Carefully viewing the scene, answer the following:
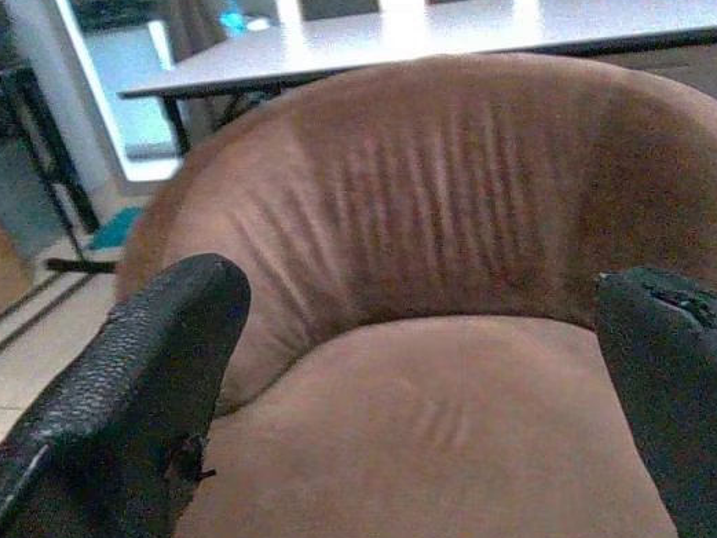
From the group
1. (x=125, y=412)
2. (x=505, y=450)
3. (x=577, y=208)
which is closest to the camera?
(x=125, y=412)

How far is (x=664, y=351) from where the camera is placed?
7.8 cm

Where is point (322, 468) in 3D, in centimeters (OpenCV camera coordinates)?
(-4.0, 22.6, 64.6)

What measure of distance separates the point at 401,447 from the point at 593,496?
0.682 ft

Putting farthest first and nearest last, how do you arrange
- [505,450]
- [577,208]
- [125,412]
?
[577,208]
[505,450]
[125,412]

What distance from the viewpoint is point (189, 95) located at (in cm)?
107.0

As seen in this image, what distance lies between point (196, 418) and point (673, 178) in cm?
72.0

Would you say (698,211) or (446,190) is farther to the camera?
(446,190)

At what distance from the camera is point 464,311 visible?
87.8cm

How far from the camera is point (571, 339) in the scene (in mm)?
801

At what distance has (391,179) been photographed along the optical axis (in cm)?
82.9

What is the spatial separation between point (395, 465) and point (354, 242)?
1.121ft

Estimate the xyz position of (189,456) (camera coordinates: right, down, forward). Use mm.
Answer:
(-23, 25, 76)

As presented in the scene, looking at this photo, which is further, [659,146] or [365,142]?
[365,142]

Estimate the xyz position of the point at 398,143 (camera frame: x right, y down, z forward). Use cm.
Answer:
(5.9, -18.7, 82.7)

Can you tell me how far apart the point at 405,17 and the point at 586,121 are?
2.349ft

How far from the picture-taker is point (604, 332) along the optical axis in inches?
3.88

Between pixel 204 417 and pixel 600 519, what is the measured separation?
0.581 metres

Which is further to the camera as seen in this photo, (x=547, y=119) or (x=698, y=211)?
(x=547, y=119)

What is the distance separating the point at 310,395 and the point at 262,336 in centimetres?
10.8

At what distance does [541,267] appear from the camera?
812 millimetres

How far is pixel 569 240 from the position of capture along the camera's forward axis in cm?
77.7

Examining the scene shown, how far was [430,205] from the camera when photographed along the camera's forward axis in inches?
32.55
